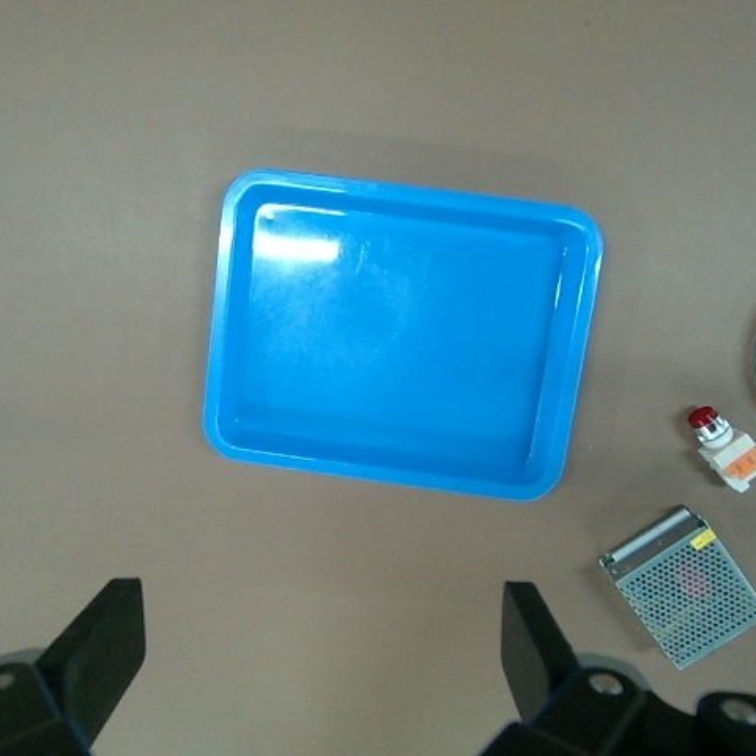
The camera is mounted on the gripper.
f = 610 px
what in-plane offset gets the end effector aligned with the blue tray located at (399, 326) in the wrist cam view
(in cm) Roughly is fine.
right by 5cm, up by 8cm
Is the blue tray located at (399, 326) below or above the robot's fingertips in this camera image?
above
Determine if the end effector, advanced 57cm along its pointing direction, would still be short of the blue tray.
no
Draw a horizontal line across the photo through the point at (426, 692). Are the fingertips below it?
no
